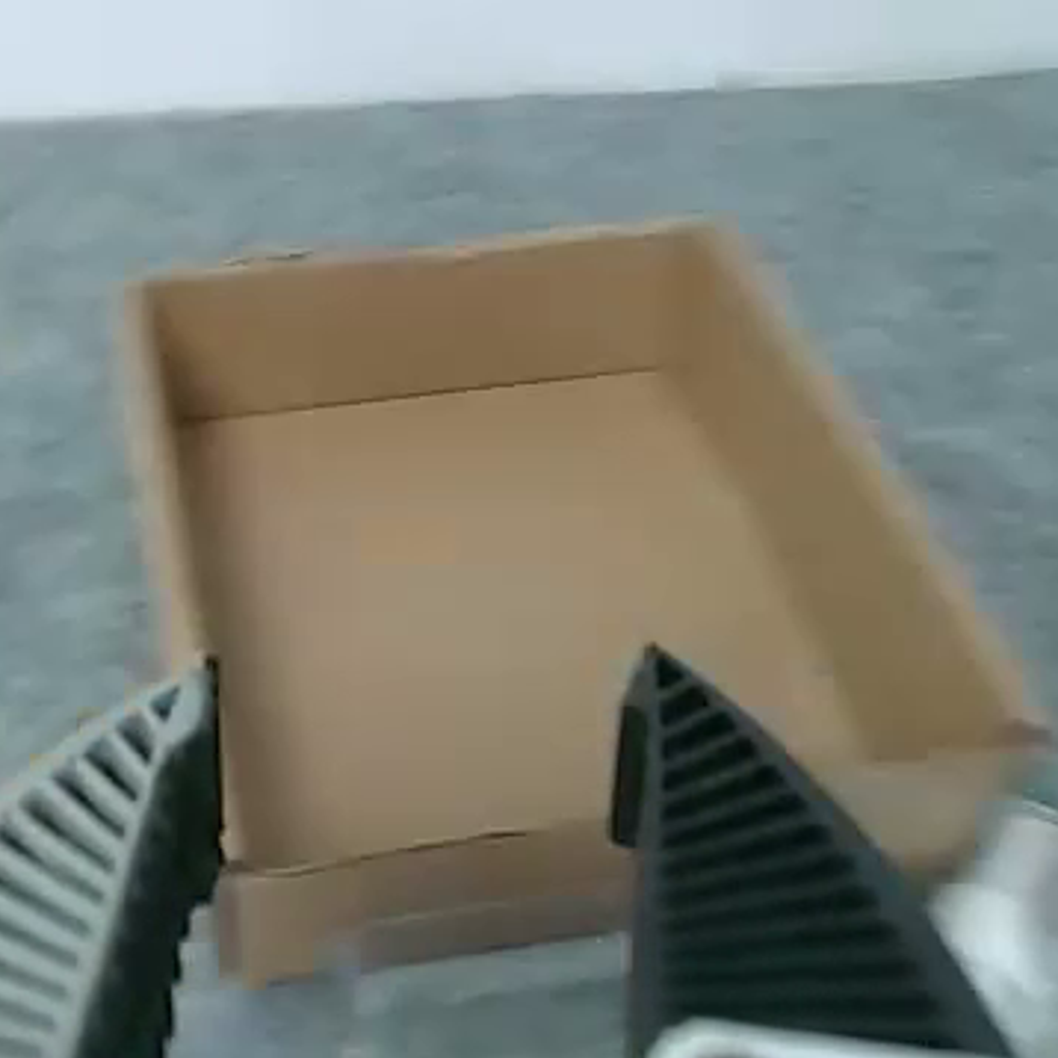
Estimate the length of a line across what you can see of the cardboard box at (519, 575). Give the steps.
Real span ≈ 15.3 cm
Edges: (167, 636), (913, 508)
Span in the image = √((913 − 167)² + (636 − 508)²) = 757 px
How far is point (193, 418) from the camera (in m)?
0.35
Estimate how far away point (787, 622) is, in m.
0.32
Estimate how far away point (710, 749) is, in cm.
11.0
